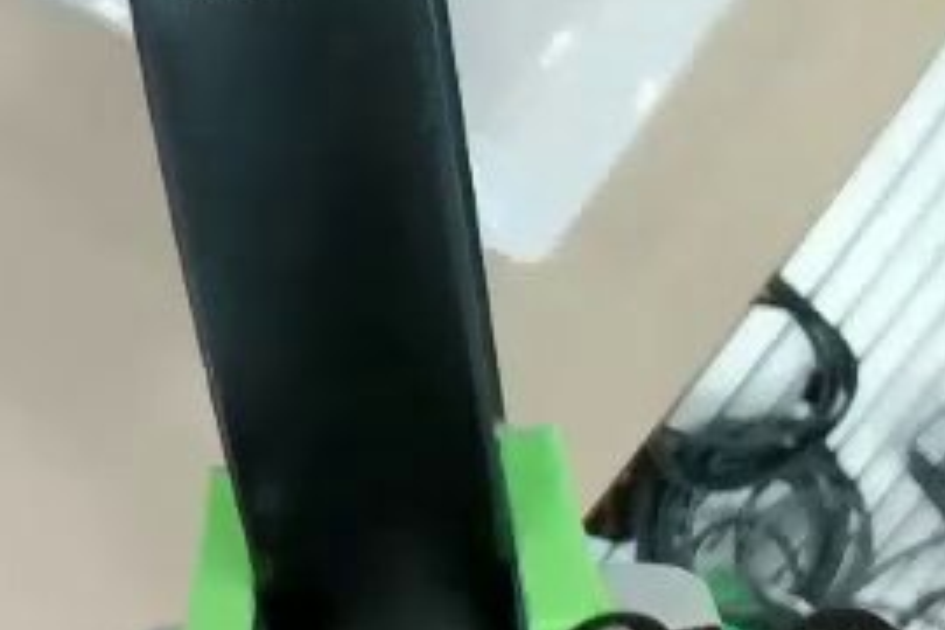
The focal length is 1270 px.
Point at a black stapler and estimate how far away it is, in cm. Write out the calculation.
Position in the image: (327, 253)
Edge pixels: (186, 284), (477, 240)
Size in pixels = √((477 - 186)² + (284 - 240)²) = 294 px
Actual size ≈ 2.8 cm
Depth = focal length × actual size / size in pixels = 1270 × 2.8 / 294 = 12.1 cm
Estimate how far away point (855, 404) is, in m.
0.727
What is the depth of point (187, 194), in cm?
11.6
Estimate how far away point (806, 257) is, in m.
0.689
